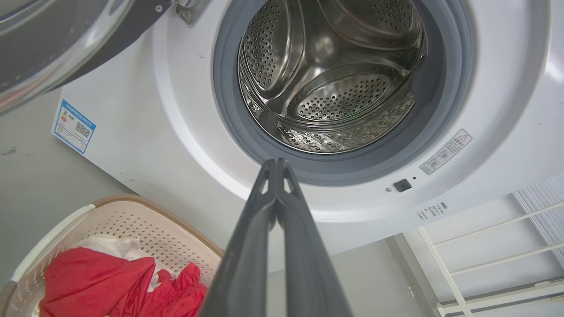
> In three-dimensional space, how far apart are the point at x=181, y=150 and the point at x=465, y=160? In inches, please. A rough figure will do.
18 inches
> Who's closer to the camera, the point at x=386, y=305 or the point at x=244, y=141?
the point at x=244, y=141
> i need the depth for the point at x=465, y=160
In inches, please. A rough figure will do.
13 inches
